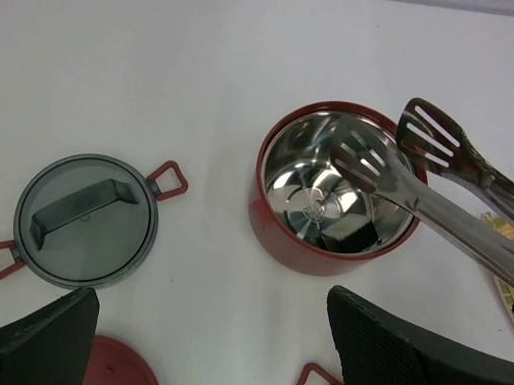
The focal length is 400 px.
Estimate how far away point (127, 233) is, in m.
0.397
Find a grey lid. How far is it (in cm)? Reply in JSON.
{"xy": [86, 213], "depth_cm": 37.1}
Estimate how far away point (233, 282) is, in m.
0.400
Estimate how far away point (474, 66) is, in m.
0.479
